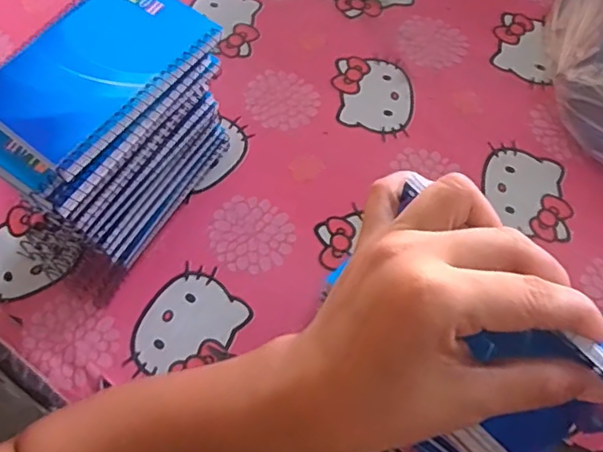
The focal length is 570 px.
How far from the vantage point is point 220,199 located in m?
0.47

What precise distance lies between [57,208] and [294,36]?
30.7cm

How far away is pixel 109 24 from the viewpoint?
1.122 ft

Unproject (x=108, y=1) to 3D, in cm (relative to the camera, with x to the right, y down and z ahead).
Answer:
(-12.3, -14.5, 34.7)

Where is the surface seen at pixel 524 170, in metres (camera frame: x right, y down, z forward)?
(0.191, -0.050, 0.486)

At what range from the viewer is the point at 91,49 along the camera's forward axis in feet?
1.10

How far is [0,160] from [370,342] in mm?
238

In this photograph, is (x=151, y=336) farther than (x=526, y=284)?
Yes

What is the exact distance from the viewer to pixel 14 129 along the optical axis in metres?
0.31

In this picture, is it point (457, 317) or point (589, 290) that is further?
point (589, 290)

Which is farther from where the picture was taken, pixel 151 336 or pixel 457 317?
pixel 151 336

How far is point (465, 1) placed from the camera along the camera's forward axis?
554 millimetres

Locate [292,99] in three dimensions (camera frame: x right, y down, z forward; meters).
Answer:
(-0.008, -0.117, 0.505)

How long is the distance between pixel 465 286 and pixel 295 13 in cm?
41.7

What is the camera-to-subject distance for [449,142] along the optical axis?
1.621ft

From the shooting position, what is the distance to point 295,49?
1.719 feet

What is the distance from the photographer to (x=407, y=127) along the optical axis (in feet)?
1.64

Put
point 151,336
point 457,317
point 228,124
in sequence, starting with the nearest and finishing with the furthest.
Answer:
point 457,317, point 151,336, point 228,124

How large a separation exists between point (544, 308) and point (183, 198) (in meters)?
0.32

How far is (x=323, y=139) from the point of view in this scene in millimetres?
489

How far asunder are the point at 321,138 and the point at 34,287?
0.26 metres

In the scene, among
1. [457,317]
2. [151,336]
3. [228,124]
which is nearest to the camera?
[457,317]

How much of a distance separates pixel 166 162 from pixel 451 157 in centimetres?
24.1
